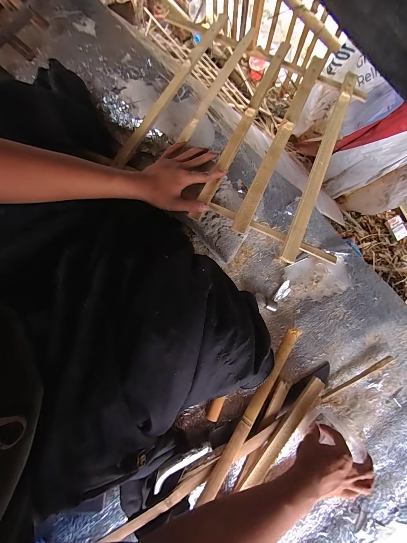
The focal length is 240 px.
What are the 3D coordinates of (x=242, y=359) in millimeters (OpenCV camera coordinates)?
(52, 116, 319)

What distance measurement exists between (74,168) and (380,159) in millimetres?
936

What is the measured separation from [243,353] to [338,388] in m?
0.310

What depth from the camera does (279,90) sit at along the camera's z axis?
4.410 ft

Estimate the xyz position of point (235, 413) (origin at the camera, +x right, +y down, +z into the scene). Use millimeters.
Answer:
(66, 288, 495)

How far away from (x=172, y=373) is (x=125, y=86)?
2.149 ft

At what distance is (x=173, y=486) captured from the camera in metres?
0.448

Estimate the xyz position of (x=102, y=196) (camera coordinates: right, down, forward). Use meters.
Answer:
(-0.168, -0.123, 0.401)

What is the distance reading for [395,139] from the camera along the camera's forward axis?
74.5cm

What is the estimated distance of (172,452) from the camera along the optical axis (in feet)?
1.480

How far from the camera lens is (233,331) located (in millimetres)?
316

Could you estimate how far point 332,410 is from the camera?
49.3cm

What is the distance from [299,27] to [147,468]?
173.0 cm

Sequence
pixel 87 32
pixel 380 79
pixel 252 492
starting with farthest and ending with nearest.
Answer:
pixel 380 79, pixel 87 32, pixel 252 492

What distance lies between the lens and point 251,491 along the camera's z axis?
1.190ft

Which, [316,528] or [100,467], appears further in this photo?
[316,528]

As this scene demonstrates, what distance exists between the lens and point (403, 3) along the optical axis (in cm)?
51.2

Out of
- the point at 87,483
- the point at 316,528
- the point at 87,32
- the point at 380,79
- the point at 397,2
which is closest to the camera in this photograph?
the point at 87,483

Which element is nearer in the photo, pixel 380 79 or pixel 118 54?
pixel 118 54

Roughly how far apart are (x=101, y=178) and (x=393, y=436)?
2.366 ft

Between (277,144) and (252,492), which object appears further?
(277,144)

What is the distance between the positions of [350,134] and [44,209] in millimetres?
974

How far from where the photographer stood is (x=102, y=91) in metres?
0.585
